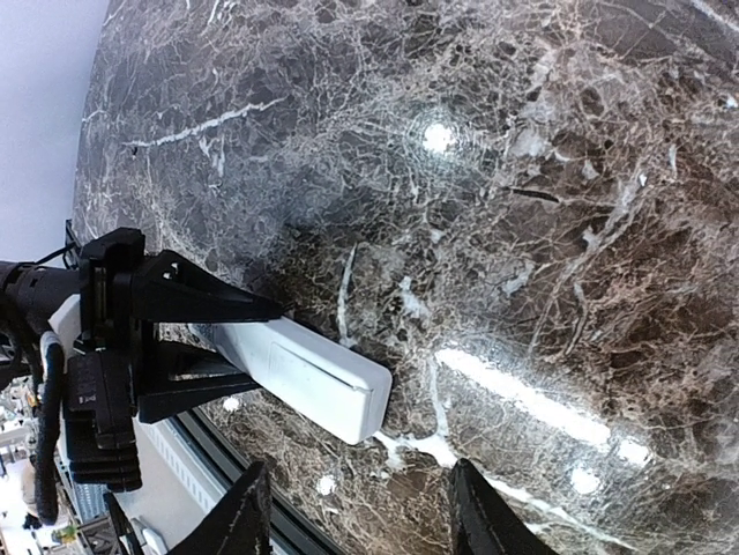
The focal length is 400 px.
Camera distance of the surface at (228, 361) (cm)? 22.4cm
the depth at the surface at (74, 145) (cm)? 53.5cm
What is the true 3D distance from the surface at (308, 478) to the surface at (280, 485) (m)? 0.036m
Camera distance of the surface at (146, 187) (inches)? 12.9in
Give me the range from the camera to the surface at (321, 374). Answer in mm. 172mm
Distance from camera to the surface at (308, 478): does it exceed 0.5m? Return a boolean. False
